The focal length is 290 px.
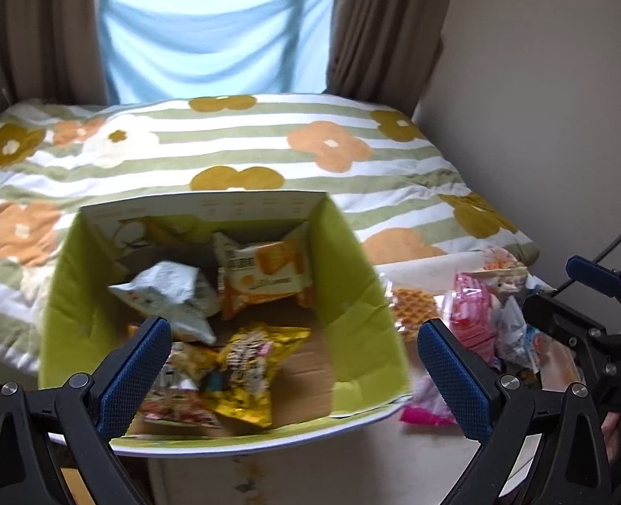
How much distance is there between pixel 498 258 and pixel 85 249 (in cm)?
66.2

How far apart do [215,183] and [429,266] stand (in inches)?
21.97

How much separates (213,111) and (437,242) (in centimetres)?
84.2

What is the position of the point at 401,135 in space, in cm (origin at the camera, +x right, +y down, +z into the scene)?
(35.6, -44.6, 102.7)

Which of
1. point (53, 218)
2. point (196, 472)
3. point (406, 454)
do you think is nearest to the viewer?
point (196, 472)

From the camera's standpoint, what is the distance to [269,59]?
1.10m

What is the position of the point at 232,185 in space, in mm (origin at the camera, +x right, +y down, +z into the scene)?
(-203, -174, 727)

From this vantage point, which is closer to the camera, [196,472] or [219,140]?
[196,472]

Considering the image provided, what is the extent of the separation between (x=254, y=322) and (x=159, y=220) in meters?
0.16

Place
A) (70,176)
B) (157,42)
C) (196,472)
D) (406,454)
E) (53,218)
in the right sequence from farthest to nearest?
1. (157,42)
2. (70,176)
3. (53,218)
4. (406,454)
5. (196,472)

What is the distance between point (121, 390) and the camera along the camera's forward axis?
0.218 ft

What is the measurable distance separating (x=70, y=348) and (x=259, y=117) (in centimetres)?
92.4

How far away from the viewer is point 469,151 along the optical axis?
3.261ft

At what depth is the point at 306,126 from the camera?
941mm

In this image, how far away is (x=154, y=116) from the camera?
0.83m

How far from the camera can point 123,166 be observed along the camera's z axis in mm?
688

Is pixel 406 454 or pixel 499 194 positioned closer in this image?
pixel 406 454

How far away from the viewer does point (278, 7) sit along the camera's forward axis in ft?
3.00

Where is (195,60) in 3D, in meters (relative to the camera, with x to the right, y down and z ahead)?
(-0.491, -0.825, 0.985)

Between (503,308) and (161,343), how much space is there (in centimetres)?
40.5

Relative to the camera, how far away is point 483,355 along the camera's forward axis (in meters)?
0.33

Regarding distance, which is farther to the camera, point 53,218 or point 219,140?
point 219,140

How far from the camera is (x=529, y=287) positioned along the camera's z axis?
1.110ft
